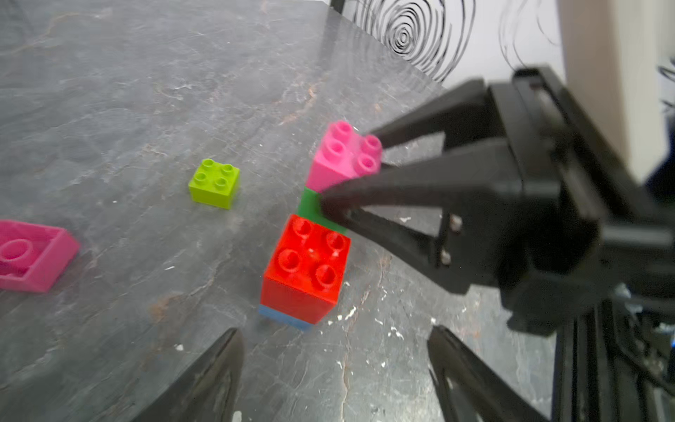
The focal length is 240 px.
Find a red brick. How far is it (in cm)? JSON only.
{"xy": [307, 262], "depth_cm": 10.2}
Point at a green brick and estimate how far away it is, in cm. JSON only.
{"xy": [309, 206], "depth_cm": 12.9}
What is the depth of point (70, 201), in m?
0.18
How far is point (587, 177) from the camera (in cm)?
7.1
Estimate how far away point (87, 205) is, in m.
0.18
